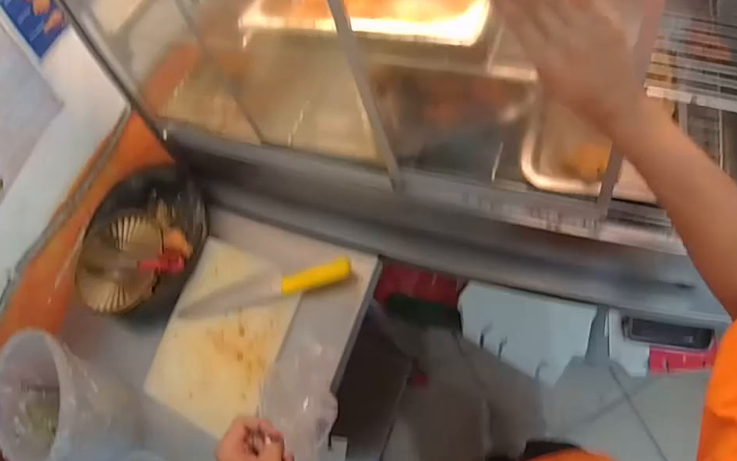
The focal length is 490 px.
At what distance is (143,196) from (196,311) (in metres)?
0.308

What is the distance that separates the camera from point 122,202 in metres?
1.032

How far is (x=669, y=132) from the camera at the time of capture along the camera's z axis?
339 millimetres

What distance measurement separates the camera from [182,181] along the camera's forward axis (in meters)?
0.980

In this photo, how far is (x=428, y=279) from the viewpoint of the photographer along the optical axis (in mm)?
1469

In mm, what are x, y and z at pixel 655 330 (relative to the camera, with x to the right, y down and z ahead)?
(811, 323, 1212)

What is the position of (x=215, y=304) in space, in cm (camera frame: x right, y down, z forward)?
(-29.1, 14.6, 88.1)

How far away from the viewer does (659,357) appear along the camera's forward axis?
118.7cm

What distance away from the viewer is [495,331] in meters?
1.231

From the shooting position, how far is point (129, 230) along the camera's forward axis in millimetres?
986

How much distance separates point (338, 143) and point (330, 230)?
0.653ft

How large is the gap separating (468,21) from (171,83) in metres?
0.717

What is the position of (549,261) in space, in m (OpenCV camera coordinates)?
(0.368, 0.071, 0.947)

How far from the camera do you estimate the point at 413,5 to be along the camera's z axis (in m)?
0.597

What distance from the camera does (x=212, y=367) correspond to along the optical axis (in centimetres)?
82.9
